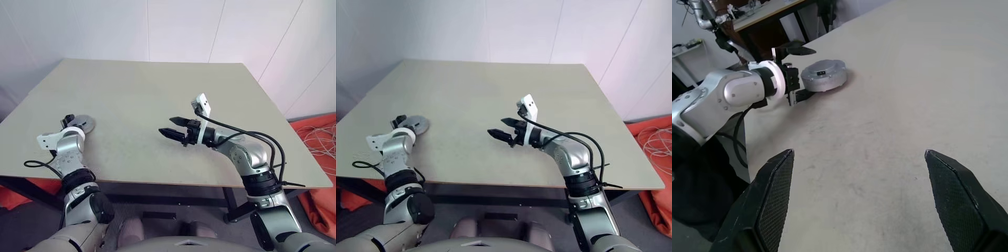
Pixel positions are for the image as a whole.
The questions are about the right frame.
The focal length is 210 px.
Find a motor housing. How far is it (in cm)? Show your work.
Pixel: (824, 76)
Edges: (802, 82), (846, 68)
Span in pixels = √((846 - 802)² + (82 - 68)²) = 46 px
Real span ≈ 8.4 cm
Depth = focal length × real span / span in pixels = 210 × 8.4 / 46 = 38.3 cm
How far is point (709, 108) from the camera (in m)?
0.25
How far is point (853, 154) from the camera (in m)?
0.26
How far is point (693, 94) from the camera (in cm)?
25.2
